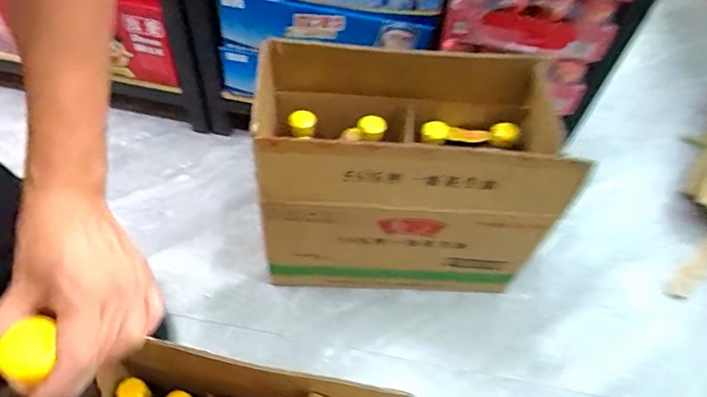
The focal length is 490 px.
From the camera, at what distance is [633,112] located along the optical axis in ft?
4.265

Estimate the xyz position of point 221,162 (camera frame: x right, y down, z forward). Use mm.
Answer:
(-305, -83, 1146)

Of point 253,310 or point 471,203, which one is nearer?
point 471,203

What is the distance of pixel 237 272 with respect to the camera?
3.230 ft

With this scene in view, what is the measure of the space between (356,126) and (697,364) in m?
0.794

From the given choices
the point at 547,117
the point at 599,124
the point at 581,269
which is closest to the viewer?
the point at 547,117

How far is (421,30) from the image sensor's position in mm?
896

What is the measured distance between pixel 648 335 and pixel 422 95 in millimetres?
641

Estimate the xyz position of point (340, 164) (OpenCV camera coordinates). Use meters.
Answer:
(-0.018, -0.047, 0.695)

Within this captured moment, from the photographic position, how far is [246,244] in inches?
40.31

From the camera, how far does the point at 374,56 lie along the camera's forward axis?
812 mm

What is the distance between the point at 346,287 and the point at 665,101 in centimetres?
105.0

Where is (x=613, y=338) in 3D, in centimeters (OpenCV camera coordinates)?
(49.7, 26.7, 94.6)

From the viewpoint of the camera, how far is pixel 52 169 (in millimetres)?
308

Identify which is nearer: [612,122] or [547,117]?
[547,117]

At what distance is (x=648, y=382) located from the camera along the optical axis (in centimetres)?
90.3

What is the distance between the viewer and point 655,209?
116.1 cm

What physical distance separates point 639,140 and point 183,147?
1.138m

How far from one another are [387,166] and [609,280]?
0.625 m

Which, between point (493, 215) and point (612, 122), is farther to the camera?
point (612, 122)

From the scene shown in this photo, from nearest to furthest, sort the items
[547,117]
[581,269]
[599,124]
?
[547,117]
[581,269]
[599,124]

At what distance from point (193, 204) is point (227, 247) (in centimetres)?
14.9

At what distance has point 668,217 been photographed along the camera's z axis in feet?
3.778
